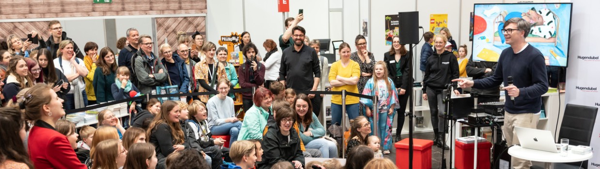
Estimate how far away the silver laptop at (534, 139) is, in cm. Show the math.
Edge pixels: (514, 127), (559, 152)
True span ≈ 41.6 cm
Span in the image = √((559 − 514)² + (152 − 127)²) = 51 px
Focal length ≈ 530 px
Depth = focal length × true span ÷ span in the image = 530 × 41.6 ÷ 51 = 432.3 cm
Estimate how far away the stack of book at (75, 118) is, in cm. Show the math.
Edge pixels: (65, 117), (85, 115)
True span ≈ 19.1 cm
Span in the image = √((85 − 65)² + (117 − 115)²) = 20 px
Depth = focal length × true span ÷ span in the image = 530 × 19.1 ÷ 20 = 506.1 cm
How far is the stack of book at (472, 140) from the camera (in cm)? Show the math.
Edge pixels: (456, 140), (485, 138)
True span ≈ 31.4 cm
Span in the image = √((485 − 456)² + (140 − 138)²) = 29 px
Depth = focal length × true span ÷ span in the image = 530 × 31.4 ÷ 29 = 573.9 cm
